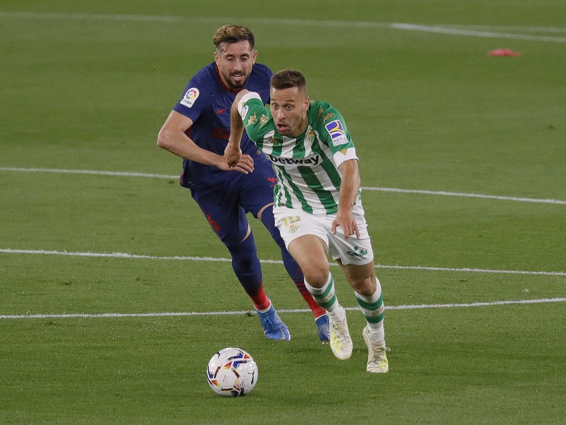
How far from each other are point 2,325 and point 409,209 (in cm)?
992

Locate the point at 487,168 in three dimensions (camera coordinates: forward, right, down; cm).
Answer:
(3059, 293, -63)

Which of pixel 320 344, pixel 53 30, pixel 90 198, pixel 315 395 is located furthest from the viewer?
pixel 53 30

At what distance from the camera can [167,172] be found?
30359mm

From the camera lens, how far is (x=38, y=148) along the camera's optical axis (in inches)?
1363

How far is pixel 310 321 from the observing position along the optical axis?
54.5ft

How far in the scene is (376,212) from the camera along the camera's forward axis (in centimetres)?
2498

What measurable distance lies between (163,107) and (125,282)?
989 inches

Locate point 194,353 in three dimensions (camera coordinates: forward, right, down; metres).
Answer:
(14.62, -0.61, 0.97)

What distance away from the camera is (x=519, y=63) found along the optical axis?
182 ft

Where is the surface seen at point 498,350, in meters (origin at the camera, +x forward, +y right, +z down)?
(14.66, 1.48, 0.95)

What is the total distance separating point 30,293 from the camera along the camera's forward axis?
18.0m

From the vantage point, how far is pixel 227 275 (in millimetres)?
19516

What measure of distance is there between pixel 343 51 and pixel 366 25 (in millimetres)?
11995

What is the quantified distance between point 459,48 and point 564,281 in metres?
42.4

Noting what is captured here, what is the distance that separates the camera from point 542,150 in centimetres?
3344

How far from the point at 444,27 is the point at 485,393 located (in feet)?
193

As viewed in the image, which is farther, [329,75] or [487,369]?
[329,75]

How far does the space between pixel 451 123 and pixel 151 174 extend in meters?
10.7

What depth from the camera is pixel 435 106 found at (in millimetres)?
43000

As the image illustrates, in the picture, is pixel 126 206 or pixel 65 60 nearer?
pixel 126 206

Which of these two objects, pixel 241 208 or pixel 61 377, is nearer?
pixel 61 377

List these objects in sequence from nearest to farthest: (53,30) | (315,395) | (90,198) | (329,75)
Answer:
1. (315,395)
2. (90,198)
3. (329,75)
4. (53,30)
